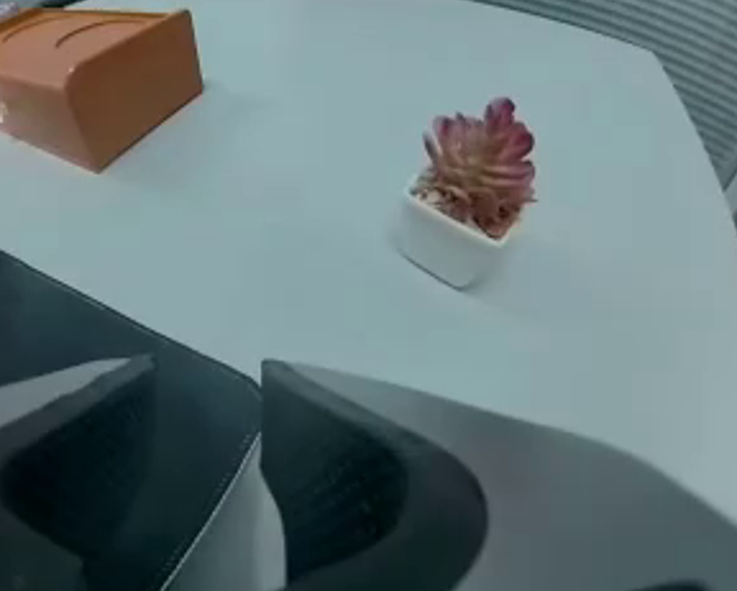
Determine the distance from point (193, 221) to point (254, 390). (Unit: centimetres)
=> 10.9
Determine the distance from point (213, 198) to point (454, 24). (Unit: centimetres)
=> 43.8
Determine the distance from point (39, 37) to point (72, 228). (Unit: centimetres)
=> 21.9
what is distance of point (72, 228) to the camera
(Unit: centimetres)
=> 18.9
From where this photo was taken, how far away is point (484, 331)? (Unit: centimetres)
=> 20.5
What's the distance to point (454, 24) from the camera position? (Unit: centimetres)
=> 45.6
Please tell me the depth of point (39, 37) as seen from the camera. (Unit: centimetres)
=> 20.4
